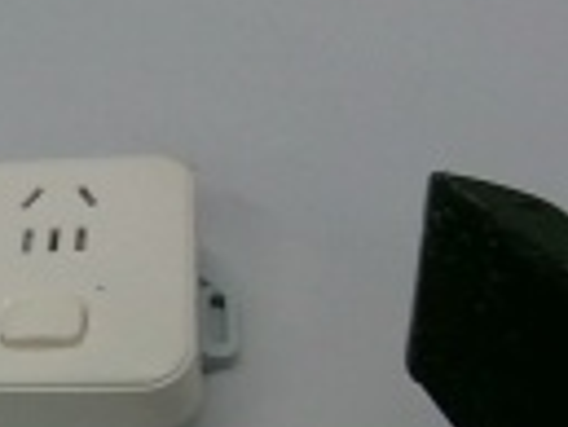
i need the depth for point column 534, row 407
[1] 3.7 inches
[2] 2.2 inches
[1] 3.7 inches
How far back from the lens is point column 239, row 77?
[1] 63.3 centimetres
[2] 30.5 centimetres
[2] 30.5 centimetres
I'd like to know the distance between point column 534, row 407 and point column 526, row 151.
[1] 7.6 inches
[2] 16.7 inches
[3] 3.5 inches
[1] 7.6 inches
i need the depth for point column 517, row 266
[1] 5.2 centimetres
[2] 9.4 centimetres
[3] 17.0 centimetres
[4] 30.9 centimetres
[2] 9.4 centimetres
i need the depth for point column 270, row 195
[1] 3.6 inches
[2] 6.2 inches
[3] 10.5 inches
[3] 10.5 inches
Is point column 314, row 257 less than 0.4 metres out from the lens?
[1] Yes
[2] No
[1] Yes
